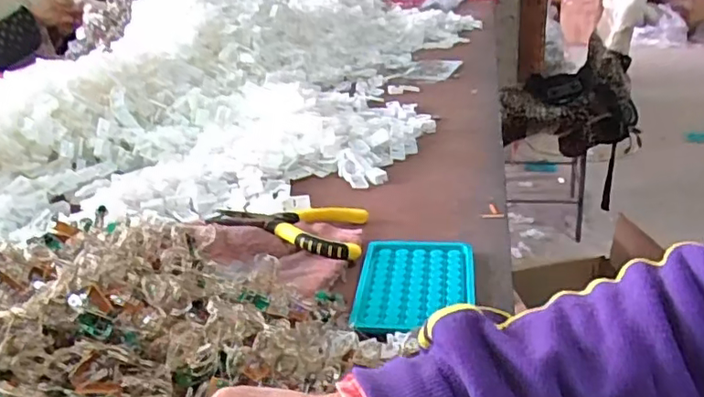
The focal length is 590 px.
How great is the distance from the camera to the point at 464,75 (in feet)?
3.704

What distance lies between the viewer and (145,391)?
339mm

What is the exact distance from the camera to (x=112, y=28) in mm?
1498

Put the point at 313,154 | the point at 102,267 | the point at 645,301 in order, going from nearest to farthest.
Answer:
the point at 645,301, the point at 102,267, the point at 313,154

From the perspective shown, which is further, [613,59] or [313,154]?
[613,59]

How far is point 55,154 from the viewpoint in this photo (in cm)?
80.9

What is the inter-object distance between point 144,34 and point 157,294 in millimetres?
942

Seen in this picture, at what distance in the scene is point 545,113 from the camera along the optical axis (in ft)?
5.803

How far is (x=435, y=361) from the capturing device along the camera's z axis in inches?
11.83

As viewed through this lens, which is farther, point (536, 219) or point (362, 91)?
point (536, 219)

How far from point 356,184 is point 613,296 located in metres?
0.436

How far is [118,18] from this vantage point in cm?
149.6

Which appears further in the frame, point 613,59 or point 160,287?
point 613,59

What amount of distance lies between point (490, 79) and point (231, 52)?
0.479 metres

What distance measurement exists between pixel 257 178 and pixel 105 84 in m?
0.353

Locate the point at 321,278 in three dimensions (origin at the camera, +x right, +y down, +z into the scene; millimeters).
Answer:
(-26, 68, 508)

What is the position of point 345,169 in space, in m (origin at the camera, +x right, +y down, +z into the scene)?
(-0.008, -0.036, 0.736)

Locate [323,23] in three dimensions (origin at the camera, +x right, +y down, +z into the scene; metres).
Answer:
(-0.061, -0.370, 1.256)

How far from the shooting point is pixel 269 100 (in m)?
0.865

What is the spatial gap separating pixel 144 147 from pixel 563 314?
2.136 feet

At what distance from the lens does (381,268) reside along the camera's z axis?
553mm

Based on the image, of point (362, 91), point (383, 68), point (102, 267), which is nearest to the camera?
point (102, 267)

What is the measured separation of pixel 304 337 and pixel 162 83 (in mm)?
649
